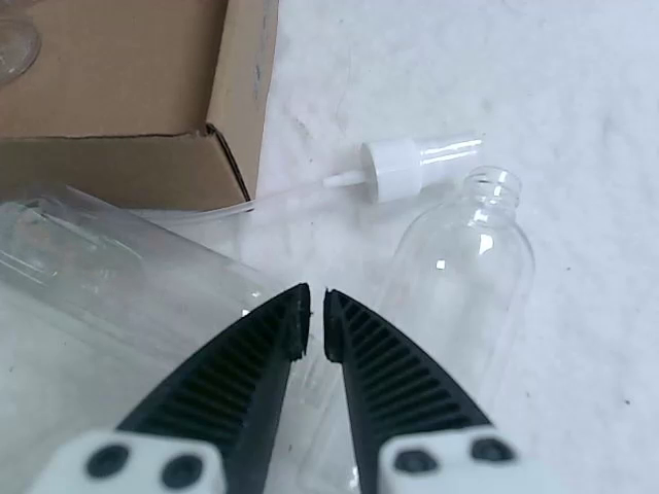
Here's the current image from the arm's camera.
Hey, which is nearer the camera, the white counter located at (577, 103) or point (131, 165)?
point (131, 165)
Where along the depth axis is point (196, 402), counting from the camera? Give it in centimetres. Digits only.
9.0
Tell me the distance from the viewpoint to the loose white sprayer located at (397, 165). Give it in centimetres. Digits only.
17.6
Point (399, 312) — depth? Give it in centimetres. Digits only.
16.6
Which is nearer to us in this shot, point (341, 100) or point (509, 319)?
point (509, 319)
